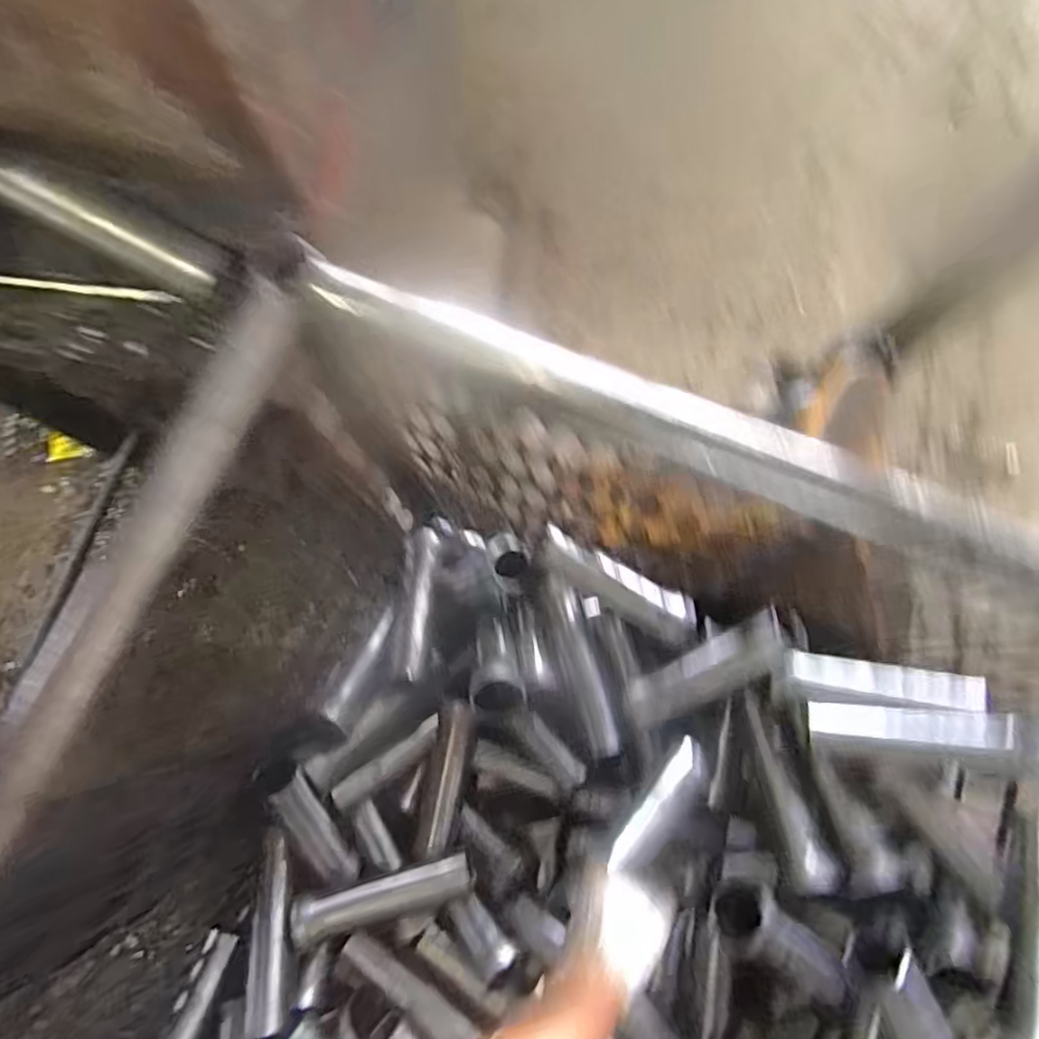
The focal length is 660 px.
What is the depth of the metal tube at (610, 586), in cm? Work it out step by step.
Edge pixels: (541, 545), (697, 632)
Physical size ≈ 19.5 cm
Size in pixels = √((697 - 541)² + (632 - 545)²) = 179 px
Depth = focal length × physical size / size in pixels = 660 × 19.5 / 179 = 71.9 cm
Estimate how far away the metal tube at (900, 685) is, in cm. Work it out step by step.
Edge pixels: (787, 673), (988, 703)
Physical size ≈ 19.4 cm
Size in pixels = √((988 - 787)² + (703 - 673)²) = 203 px
Depth = focal length × physical size / size in pixels = 660 × 19.4 / 203 = 63.1 cm
